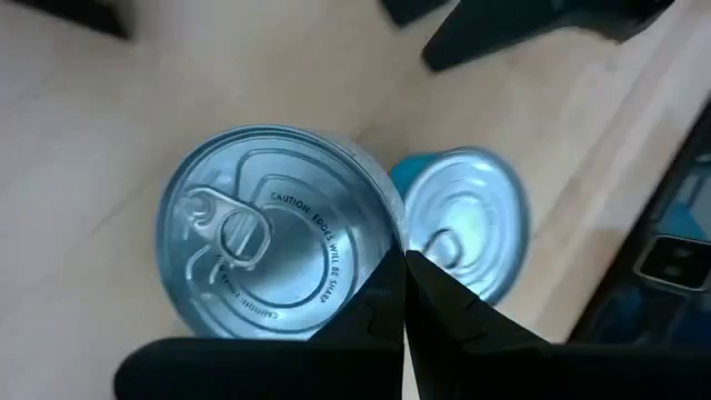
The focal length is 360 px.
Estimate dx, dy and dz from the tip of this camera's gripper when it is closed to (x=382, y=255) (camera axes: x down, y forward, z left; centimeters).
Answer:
(-0.3, 0.1, 0.3)

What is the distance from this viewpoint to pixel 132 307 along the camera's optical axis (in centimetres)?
14.4

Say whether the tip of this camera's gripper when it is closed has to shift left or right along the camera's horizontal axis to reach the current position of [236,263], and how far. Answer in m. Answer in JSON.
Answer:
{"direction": "left", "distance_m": 0.049}

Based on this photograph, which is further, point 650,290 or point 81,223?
point 650,290

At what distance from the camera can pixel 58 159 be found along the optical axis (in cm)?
12.8

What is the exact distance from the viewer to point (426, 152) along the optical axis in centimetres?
19.7

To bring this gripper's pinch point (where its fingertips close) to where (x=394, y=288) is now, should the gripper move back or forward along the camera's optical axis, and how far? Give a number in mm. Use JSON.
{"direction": "back", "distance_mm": 32}

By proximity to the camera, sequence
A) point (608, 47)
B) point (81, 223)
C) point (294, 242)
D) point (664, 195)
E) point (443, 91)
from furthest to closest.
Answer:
point (664, 195)
point (608, 47)
point (443, 91)
point (81, 223)
point (294, 242)

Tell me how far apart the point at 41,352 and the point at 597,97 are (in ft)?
1.146

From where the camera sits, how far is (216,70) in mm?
148

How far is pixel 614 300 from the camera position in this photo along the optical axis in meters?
0.283

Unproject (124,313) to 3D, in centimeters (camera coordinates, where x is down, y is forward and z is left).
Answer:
(4.4, 14.3, 9.4)

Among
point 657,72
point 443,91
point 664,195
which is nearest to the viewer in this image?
point 443,91

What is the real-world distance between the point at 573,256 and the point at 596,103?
0.115m

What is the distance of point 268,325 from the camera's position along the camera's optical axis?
115mm

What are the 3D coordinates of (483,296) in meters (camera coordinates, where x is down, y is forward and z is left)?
(0.048, 0.185, -0.065)

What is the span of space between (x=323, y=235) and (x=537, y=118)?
7.58 inches

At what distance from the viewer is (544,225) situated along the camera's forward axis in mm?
252

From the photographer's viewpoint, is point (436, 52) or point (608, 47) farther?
point (608, 47)

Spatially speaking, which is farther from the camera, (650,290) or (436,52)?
(650,290)

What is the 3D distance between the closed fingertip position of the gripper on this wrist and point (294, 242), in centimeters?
3.1

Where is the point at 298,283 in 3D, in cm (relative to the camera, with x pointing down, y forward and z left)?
(2.5, 11.3, 1.9)

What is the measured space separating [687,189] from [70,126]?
0.461 metres

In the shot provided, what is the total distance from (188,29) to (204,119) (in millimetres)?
35

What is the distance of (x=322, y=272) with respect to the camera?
11.3cm

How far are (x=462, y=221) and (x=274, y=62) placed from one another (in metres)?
0.115

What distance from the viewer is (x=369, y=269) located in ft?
0.364
